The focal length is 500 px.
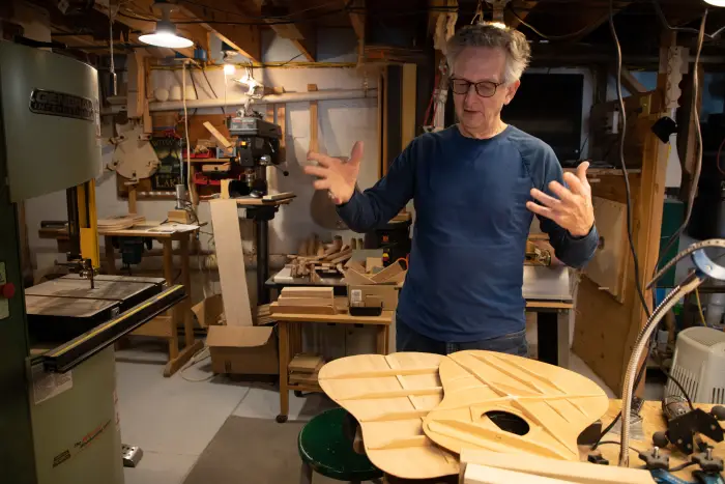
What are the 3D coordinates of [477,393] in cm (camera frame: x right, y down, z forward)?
(23, 30, 101)

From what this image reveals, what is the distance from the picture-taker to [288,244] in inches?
153

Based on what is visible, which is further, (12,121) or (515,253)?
(515,253)

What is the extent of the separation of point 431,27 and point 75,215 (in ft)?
6.88

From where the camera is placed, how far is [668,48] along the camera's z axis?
251 centimetres

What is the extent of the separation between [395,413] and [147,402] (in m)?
2.52

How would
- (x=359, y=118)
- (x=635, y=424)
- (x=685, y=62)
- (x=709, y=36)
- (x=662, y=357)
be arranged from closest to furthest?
(x=635, y=424) < (x=709, y=36) < (x=685, y=62) < (x=662, y=357) < (x=359, y=118)

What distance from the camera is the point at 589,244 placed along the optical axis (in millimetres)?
1283

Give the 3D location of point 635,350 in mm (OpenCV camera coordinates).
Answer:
(415, 165, 761)

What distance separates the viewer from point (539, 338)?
104 inches

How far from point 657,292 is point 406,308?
2.34 meters

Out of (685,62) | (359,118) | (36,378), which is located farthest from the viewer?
(359,118)

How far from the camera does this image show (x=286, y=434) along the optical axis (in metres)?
2.68

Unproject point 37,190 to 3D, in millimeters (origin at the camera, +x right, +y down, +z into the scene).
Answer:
(-856, -136, 1319)

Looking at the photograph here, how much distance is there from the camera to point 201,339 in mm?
3941

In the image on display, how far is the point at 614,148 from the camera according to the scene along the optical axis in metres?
3.10

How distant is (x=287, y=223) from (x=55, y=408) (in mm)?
2519

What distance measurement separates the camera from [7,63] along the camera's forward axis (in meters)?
1.22

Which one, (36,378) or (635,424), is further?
(36,378)

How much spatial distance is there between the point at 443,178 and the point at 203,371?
101 inches

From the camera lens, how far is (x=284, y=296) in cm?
272

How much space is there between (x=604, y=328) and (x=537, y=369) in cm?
241

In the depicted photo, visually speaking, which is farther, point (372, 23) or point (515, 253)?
point (372, 23)
